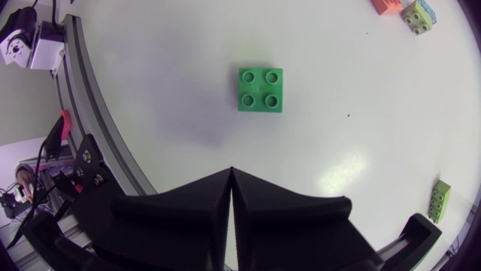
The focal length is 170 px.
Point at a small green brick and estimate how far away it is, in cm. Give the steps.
Position in the image: (259, 86)
Edge pixels: (237, 89), (282, 90)
Apparent size = √((282 - 237)² + (90 - 89)²) = 45 px
Real size ≈ 3.1 cm
Distance from the camera = focal length · real size / apparent size = 170 · 3.1 / 45 = 11.7 cm
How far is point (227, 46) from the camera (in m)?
0.134
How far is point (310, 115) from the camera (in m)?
0.128
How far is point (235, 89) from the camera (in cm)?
13.7
